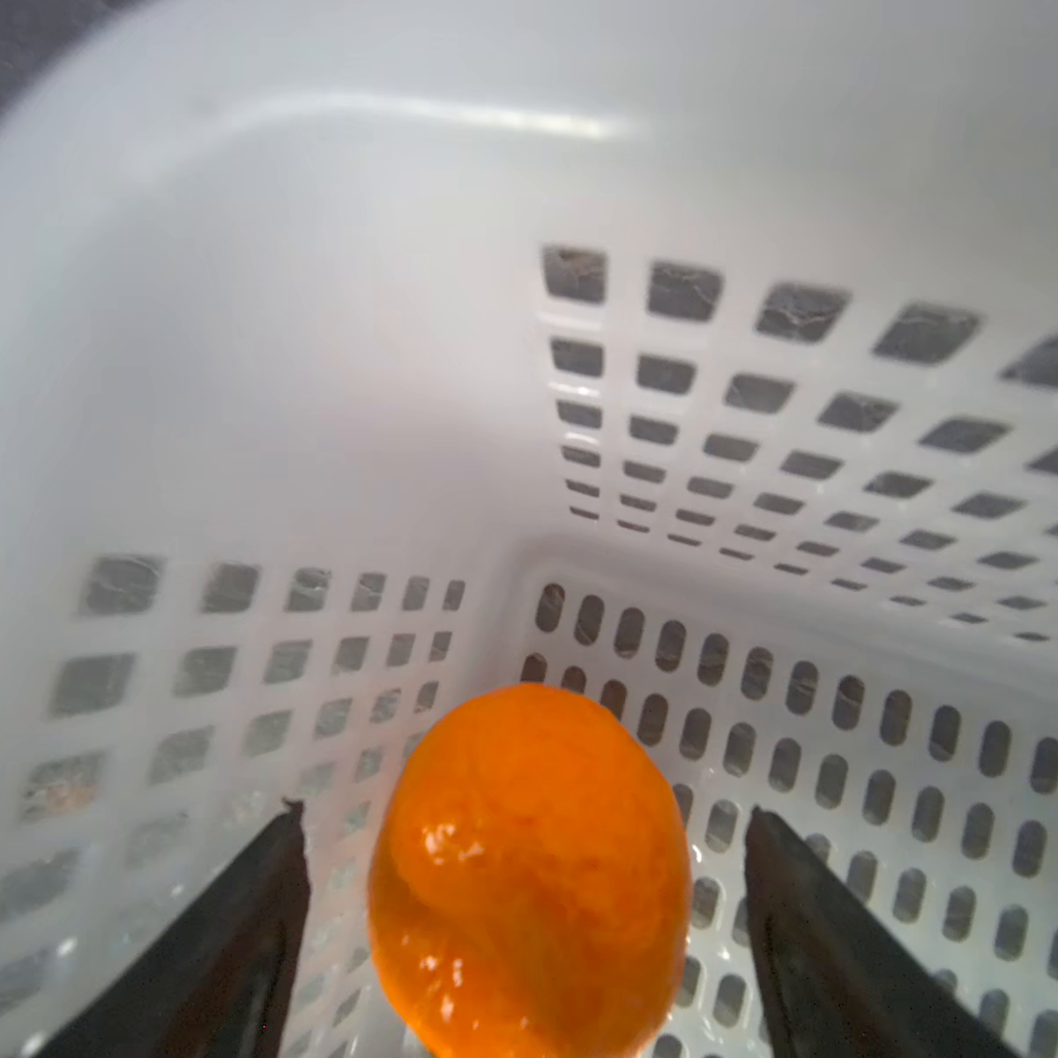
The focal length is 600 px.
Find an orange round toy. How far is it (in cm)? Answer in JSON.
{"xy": [528, 879], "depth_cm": 9.0}
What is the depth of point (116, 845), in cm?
7.0
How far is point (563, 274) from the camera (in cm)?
5.8
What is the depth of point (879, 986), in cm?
6.3
